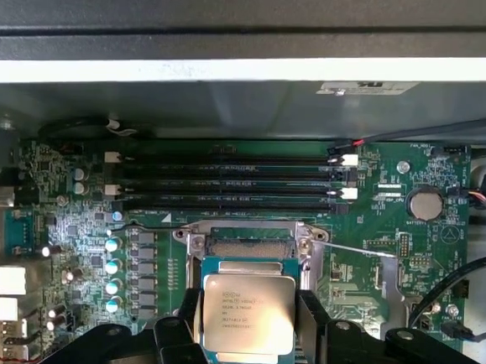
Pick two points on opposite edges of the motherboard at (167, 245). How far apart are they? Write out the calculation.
True size ≈ 30.9 cm
Edges: (4, 249), (466, 240)
Apparent size = √((466 - 4)² + (249 - 240)²) = 462 px
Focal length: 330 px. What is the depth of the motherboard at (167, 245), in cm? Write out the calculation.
Depth = focal length · true size / apparent size = 330 · 30.9 / 462 = 22.1 cm
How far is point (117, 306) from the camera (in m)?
0.223
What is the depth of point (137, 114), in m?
0.170
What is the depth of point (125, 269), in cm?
22.9
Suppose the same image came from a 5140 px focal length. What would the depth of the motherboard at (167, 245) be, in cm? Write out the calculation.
Depth = focal length · true size / apparent size = 5140 · 30.9 / 462 = 343.8 cm
